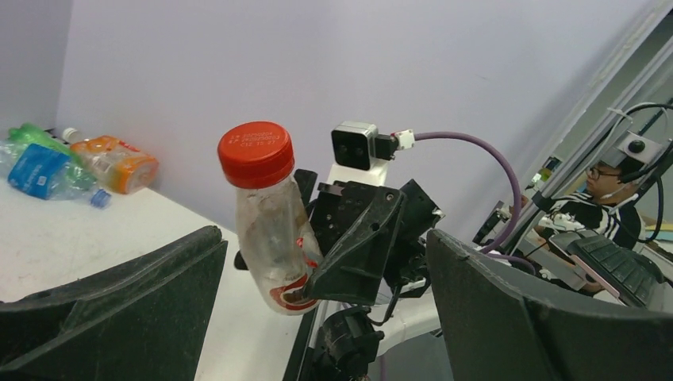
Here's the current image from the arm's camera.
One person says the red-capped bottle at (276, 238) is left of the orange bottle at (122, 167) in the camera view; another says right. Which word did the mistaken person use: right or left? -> left
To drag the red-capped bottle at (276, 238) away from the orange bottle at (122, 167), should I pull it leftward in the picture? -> no
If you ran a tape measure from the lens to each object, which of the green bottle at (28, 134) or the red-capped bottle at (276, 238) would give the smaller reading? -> the red-capped bottle
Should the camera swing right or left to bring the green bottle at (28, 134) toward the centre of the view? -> left
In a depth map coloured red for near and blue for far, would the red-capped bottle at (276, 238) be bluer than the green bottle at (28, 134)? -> no
